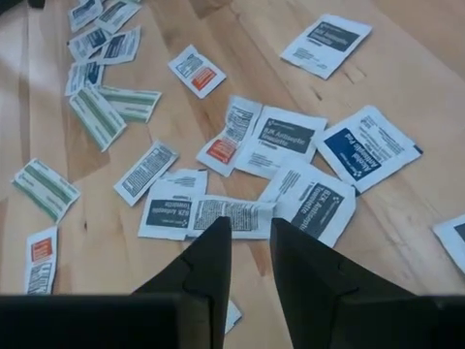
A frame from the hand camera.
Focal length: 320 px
Prompt: To line the tool tip up with the white packet near 323,47, do you move up or down in the image?
Response: up

Prompt: distance left right from fingers to the green-striped packet near 41,183?
Response: 18.6 cm to the left

Prompt: Which way is the white packet near 323,47 from the fingertips, left or right, and how far?
Response: 7.0 cm to the right

Prompt: How much further along its pointing direction must the tool tip go to reach the level of the green-striped packet near 41,183?
Response: 18.5 cm

Prompt: how far forward along the gripper's pointing direction is the white packet near 323,47 relative to the finger tips
Response: 18.1 cm

